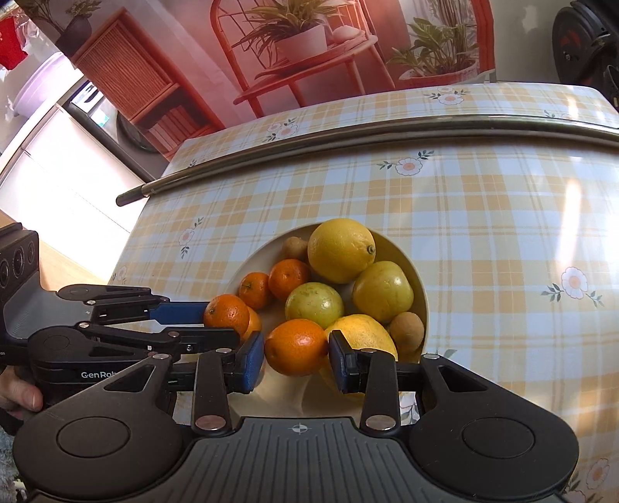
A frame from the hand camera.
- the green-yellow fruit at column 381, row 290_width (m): 0.043
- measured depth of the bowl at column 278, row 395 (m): 0.233
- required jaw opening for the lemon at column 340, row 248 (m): 0.054
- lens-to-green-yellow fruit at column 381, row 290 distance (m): 0.201
